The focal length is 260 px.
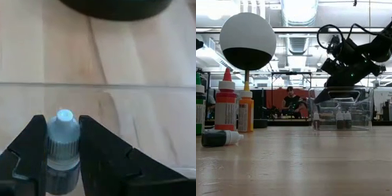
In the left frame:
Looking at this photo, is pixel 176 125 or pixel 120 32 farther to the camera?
pixel 120 32

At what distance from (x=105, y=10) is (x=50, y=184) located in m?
0.199

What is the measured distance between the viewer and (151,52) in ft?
0.842

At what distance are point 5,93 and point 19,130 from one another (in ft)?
0.113

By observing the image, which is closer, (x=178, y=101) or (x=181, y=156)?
(x=181, y=156)

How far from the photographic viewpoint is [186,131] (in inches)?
8.59

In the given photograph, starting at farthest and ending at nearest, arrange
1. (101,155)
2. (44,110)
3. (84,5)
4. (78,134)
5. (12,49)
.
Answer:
(84,5), (12,49), (44,110), (78,134), (101,155)

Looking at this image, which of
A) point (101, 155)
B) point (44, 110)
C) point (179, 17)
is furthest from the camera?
point (179, 17)

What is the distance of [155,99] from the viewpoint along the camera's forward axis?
0.750 feet

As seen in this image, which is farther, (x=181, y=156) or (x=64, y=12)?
(x=64, y=12)

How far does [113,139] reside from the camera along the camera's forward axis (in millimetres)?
85

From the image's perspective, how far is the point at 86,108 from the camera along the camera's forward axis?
210 millimetres

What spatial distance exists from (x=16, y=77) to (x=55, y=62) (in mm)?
38

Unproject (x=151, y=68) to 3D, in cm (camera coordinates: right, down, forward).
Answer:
(4.7, -2.7, 24.6)

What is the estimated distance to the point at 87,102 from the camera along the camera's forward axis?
8.40 inches

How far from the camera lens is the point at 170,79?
0.244 meters

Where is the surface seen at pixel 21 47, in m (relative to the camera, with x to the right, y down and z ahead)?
(-0.071, -0.047, 0.229)

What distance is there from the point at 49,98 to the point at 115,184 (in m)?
0.149

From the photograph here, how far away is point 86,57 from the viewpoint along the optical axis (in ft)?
0.782

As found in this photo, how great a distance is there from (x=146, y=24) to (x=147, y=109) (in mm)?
102

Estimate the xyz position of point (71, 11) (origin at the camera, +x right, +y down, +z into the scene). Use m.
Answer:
(-0.028, -0.091, 0.267)

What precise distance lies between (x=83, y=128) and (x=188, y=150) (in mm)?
139

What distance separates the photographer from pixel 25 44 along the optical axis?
9.12 inches
